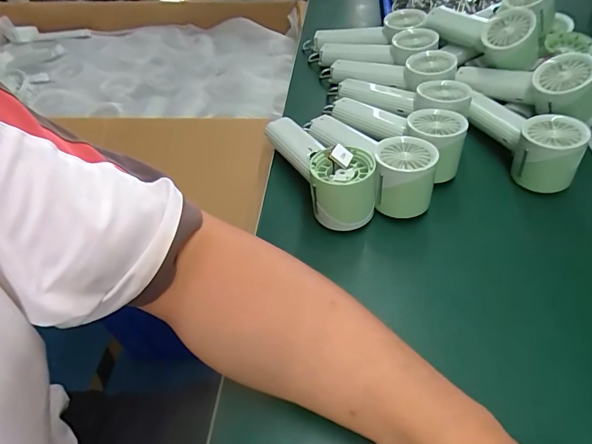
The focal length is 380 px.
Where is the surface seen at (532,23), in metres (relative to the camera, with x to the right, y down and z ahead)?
(0.284, -0.239, 0.441)

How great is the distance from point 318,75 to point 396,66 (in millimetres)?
126

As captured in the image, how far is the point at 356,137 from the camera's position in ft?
1.438

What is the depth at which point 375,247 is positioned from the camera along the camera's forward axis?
1.250 feet

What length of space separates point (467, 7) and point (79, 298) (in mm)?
723

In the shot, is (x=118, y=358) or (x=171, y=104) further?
(x=171, y=104)

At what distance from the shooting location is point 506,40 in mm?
464

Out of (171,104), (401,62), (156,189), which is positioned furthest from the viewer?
(171,104)

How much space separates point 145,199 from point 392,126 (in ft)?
0.942

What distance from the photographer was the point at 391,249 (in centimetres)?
37.6

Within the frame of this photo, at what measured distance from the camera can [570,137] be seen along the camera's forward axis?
1.230ft

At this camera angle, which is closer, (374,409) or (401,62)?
(374,409)

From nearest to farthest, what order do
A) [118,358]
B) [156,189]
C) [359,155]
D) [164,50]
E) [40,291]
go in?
[40,291] < [156,189] < [359,155] < [118,358] < [164,50]

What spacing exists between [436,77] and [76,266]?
0.427 metres

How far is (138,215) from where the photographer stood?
0.262 meters

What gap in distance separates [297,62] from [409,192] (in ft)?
1.344

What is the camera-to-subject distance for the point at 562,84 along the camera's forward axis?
1.348ft

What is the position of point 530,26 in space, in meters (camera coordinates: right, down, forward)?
(0.284, -0.236, 0.443)

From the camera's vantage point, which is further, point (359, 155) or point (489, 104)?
point (489, 104)

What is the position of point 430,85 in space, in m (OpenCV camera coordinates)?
(0.163, -0.164, 0.449)

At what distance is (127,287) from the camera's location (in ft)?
0.876

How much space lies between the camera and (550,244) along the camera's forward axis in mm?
368

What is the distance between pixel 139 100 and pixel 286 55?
0.310 metres
